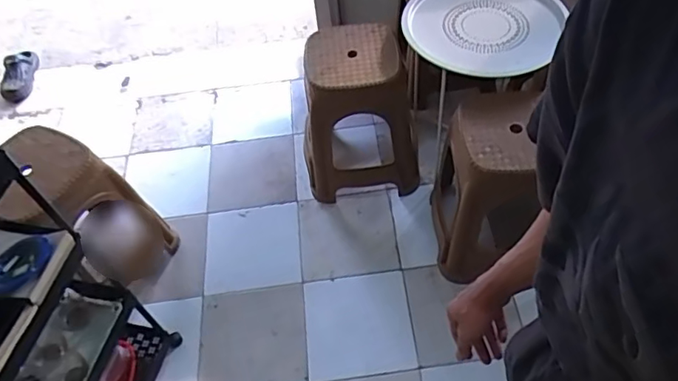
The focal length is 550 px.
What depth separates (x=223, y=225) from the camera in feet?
5.866

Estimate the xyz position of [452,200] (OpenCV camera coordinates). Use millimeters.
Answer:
(364, 33, 1744)

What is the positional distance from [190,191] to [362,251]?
2.420 ft

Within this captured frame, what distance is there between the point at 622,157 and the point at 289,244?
150.1 centimetres

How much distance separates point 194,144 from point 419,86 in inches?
32.77

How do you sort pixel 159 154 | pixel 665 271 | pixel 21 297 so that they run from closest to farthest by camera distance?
pixel 665 271 → pixel 21 297 → pixel 159 154

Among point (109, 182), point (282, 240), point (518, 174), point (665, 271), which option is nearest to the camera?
point (665, 271)

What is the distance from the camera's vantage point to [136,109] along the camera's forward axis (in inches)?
82.78

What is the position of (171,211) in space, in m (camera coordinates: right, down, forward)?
(-0.616, 0.079, 2.060)

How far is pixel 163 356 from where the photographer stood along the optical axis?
59.81 inches

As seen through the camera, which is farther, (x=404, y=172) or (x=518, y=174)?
(x=404, y=172)

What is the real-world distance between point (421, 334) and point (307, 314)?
32.9 cm

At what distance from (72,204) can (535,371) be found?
1217 millimetres

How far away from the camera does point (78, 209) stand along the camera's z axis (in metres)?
1.421

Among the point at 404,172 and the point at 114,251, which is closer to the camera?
the point at 114,251

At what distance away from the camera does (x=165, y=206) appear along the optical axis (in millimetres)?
2014

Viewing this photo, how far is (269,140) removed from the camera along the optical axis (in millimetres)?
1988

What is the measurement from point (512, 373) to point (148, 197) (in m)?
1.679

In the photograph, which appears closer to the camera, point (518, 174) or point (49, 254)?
point (49, 254)

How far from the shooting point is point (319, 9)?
79.83 inches

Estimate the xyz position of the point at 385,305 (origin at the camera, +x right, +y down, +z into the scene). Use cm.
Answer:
(13.5, 33.4, 158.9)

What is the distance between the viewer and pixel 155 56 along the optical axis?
2309mm

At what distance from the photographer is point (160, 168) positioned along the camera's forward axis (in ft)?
6.502
